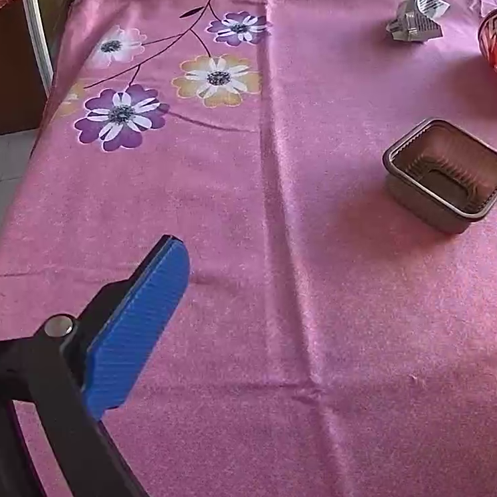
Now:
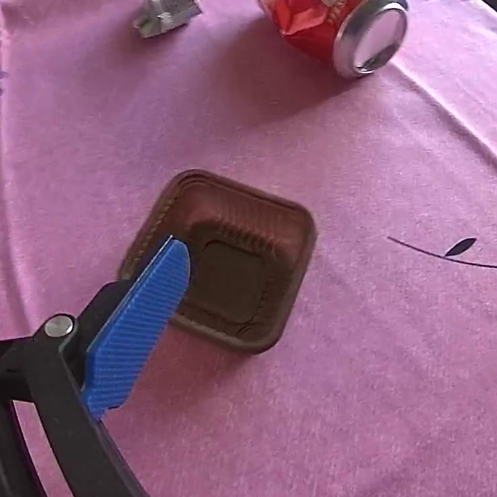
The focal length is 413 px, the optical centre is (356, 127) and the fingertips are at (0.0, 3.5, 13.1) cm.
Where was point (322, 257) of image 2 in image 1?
out of view
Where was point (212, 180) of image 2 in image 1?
[452, 128]
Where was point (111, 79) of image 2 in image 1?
[365, 57]
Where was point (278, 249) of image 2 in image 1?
[477, 188]
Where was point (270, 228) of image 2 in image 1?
[477, 172]
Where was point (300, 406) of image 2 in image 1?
[471, 281]
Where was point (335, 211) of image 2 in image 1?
out of view
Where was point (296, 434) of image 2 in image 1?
[463, 298]
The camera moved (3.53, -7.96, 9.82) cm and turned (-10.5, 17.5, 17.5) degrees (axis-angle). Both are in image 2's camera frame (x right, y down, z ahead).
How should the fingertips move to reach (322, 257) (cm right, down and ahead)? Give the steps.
In image 1: out of view, so can't triangulate
Depth: about 18.6 cm
Right of the camera: about -1.6 cm
Down from the camera: about 6.1 cm
From the fingertips = (right, down, depth) - fingertips = (-1.6, 6.1, 18.6) - (0.0, 3.5, 13.1) = (-1.6, 2.6, 5.5) cm
Between the fingers? no
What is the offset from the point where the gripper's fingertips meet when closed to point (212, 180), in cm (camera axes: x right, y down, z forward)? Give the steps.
In image 1: (452, 128)
Lens distortion: small
Corrected for the turn = (452, 128) rotated by (10.5, -17.5, -17.5) degrees = (311, 43)
Parallax in y = 43 - 180 = -137 px
Pixels from centre = 43 - 127 = -84 px
Depth = (focal length * move down - pixels from centre * move ahead) / parallax = (413 * (-7.96) - (-84) * 9.82) / (-137) = (-3287.48 - (-824.88)) / (-137) = -2462.6 / (-137) = 18.0 cm
Right of the camera: about -6.6 cm
Down from the camera: about 2.5 cm
From the fingertips = (right, down, depth) - fingertips = (-6.6, 2.5, 18.0) - (0.0, 3.5, 13.1) = (-6.6, -1.0, 4.9) cm
Between the fingers? no
